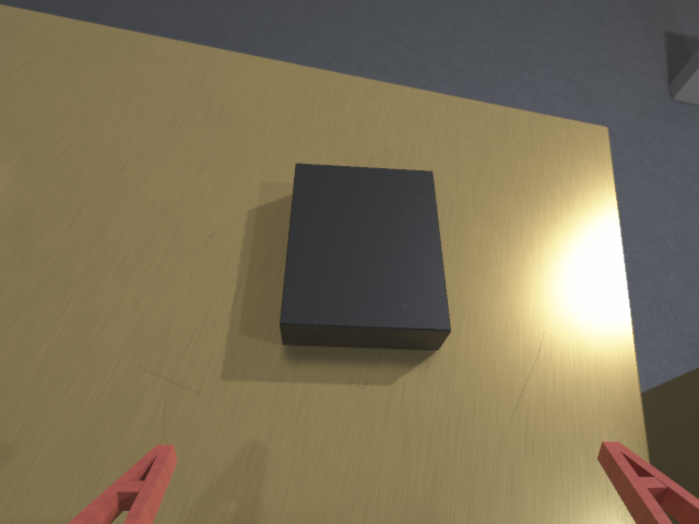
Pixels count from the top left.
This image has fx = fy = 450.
Which is further into the scene, the point at (489, 56) or the box at (364, 260)? Format: JSON
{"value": "point at (489, 56)"}

what's the real distance the point at (113, 130) to the box at (364, 260)
Give it in inches. Format: JSON
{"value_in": 8.3}

What's the distance from my viewpoint to the point at (113, 130)? Give it in inches. Format: JSON
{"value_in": 12.6}

In this picture, how far from the camera is the point at (229, 296)? Give it in inches. Format: JSON
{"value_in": 10.2}

How much distance separates the camera from the point at (622, 57)? Give it in inches. Format: JSON
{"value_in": 68.1}

